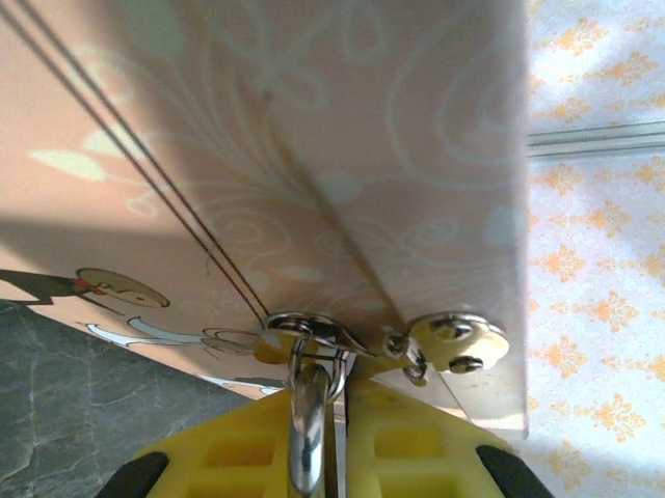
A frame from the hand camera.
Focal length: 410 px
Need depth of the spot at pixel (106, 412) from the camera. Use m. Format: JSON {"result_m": 0.116}
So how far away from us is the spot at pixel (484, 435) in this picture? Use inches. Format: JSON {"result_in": 2.6}
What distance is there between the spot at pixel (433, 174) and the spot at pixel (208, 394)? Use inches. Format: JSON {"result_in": 5.5}
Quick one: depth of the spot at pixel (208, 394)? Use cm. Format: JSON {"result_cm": 15.4}
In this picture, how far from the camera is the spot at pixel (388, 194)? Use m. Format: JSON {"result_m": 0.047}
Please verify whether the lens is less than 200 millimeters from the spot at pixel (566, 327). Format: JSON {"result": false}
